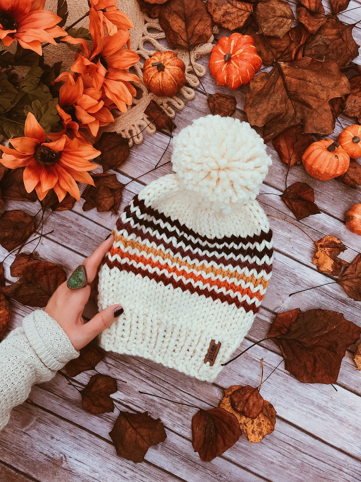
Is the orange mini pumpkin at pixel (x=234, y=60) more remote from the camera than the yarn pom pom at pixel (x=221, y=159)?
yes
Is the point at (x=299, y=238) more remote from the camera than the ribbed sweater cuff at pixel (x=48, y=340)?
yes
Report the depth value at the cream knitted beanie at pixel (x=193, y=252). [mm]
I'd estimate 614 millimetres.
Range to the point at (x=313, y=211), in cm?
Looks like 65.9 centimetres.
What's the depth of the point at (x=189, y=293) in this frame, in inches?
About 24.5 inches from the camera.
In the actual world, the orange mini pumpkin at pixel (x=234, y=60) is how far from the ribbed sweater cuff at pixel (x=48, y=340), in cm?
~49.5 centimetres
